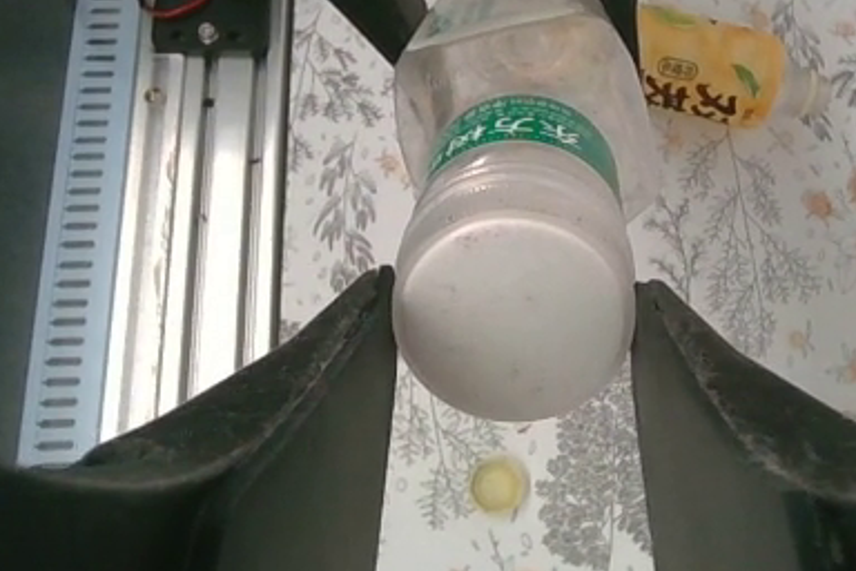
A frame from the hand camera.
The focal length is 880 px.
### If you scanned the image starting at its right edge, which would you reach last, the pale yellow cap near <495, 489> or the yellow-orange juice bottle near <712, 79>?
The pale yellow cap

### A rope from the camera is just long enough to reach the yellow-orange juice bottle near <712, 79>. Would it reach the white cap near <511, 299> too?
Yes

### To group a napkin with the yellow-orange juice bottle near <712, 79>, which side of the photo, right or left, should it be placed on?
Right

